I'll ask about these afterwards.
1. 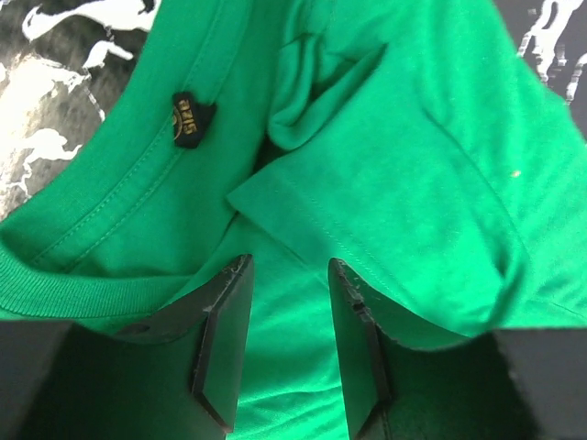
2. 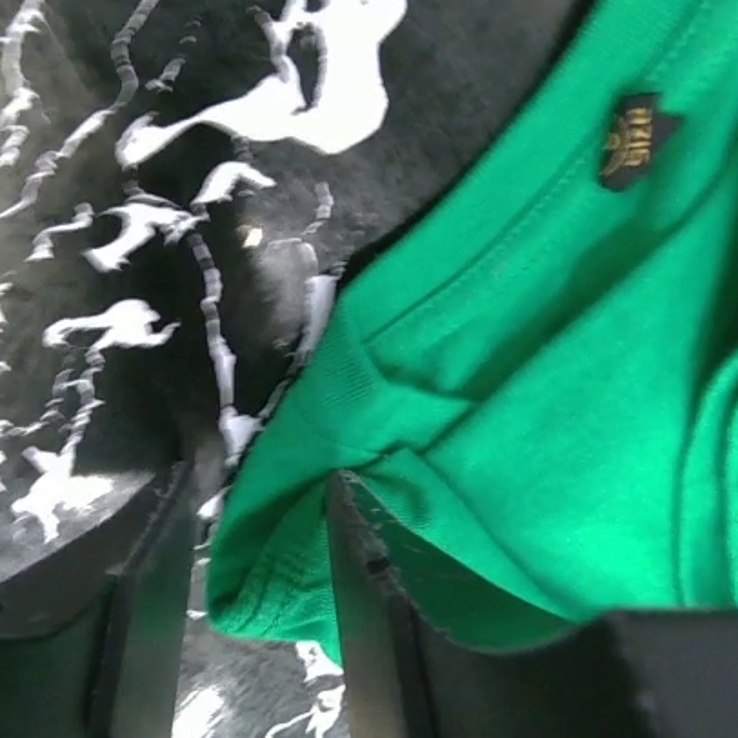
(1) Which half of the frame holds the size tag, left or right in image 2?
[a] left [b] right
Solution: [b] right
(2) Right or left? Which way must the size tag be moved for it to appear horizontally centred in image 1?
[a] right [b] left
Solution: [a] right
